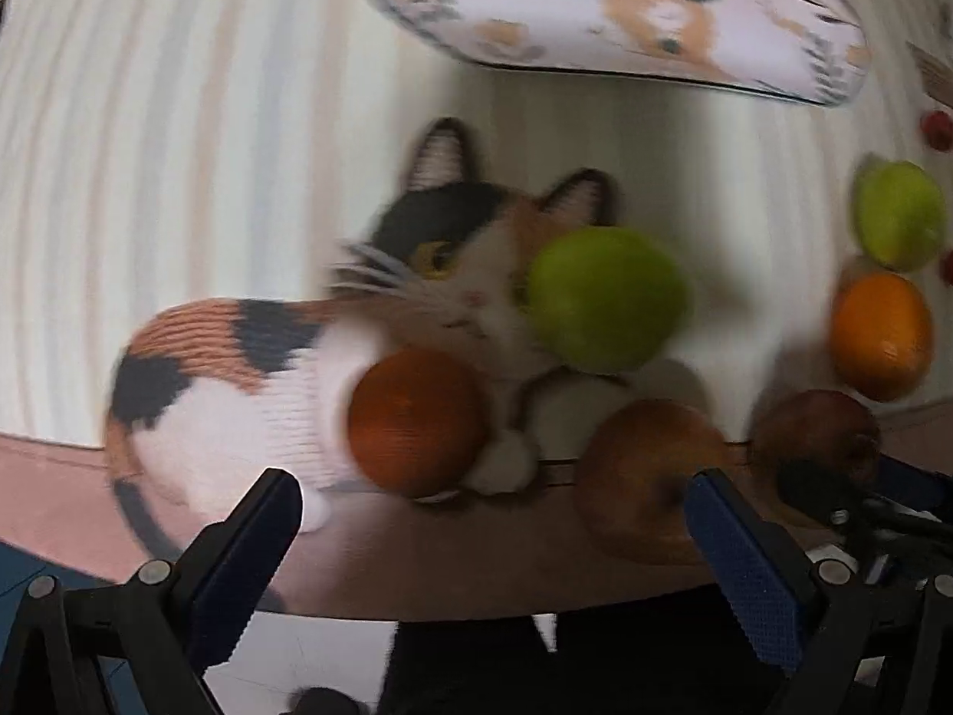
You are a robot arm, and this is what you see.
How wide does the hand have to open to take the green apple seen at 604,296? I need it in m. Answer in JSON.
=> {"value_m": 0.053}
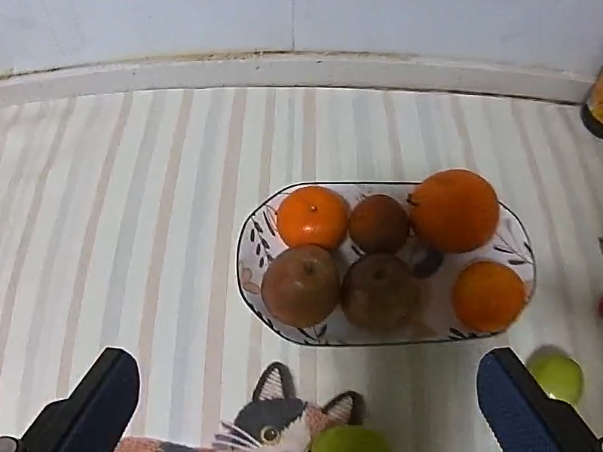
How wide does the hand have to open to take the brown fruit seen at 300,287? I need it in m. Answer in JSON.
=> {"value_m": 0.062}
